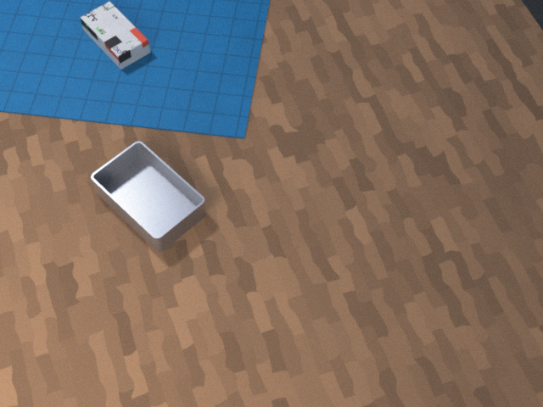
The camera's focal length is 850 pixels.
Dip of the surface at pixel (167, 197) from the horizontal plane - 0°
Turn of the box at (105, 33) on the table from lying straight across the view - 51°
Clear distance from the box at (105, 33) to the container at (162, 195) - 12.5 cm
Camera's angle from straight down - 32°
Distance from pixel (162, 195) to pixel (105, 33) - 22.3 cm
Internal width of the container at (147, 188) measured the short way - 6.3 cm
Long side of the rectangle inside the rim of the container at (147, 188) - 10.3 cm
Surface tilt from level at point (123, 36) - 0°
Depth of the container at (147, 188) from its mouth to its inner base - 2.6 cm
